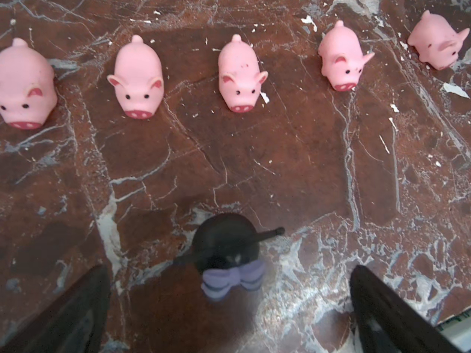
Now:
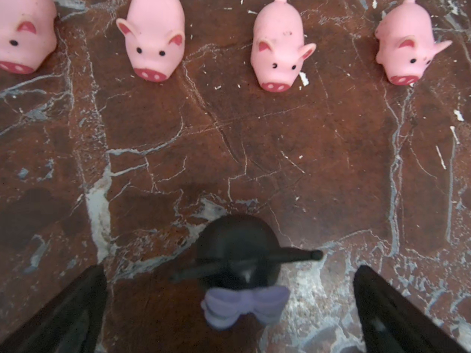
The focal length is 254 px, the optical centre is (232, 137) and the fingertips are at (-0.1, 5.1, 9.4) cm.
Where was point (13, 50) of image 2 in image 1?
[25, 111]
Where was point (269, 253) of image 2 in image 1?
[248, 237]
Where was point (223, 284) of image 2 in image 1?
[215, 266]
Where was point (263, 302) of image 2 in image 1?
[246, 273]
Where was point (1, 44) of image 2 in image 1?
[15, 108]
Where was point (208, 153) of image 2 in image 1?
[194, 171]
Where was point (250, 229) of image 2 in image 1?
[232, 223]
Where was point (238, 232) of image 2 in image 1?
[223, 227]
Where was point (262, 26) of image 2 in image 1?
[224, 62]
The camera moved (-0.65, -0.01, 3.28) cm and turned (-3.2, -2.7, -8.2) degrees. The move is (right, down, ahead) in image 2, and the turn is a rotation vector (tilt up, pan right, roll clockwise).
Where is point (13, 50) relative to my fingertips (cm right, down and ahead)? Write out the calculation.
Match in image 1: (25, 111)
Lens distortion: small
With the camera's turn undone = (25, 111) rotated by (3.2, 2.7, 8.2) degrees = (49, 70)
Disparity in x = 49 − 13 = 36 px
Pixels from centre = 49 − 232 = -183 px
Depth = (focal length × move right − pixels from centre × move ahead) ÷ disparity = (254 × (-0.65) − (-183) × 3.28) ÷ 36 = (-165.1 − (-600.24)) ÷ 36 = 435.14 ÷ 36 = 12.1 cm
Right of the camera ≈ -10.5 cm
Down from the camera ≈ -3.9 cm
Offset = (right, down, depth) − fingertips = (-10.5, -3.9, 12.1) − (-0.1, 5.1, 9.4) = (-10.4, -9.0, 2.7) cm
Is that point where the fingertips would close? no
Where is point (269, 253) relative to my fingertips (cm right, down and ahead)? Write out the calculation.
Match in image 1: (248, 237)
Lens distortion: small
With the camera's turn undone = (248, 237) rotated by (3.2, 2.7, 8.2) degrees = (246, 223)
Disparity in y = 223 − 253 = -30 px
Pixels from centre = 223 − 137 = 86 px
Depth = (focal length × move down − pixels from centre × move ahead) ÷ disparity = (254 × (-0.01) − 86 × 3.28) ÷ (-30) = (-2.54 − 282.08) ÷ (-30) = -284.62 ÷ (-30) = 9.5 cm
Right of the camera ≈ 1.4 cm
Down from the camera ≈ 4.1 cm
Offset = (right, down, depth) − fingertips = (1.4, 4.1, 9.5) − (-0.1, 5.1, 9.4) = (1.5, -1.0, 0.1) cm
Is that point where the fingertips would close? maybe
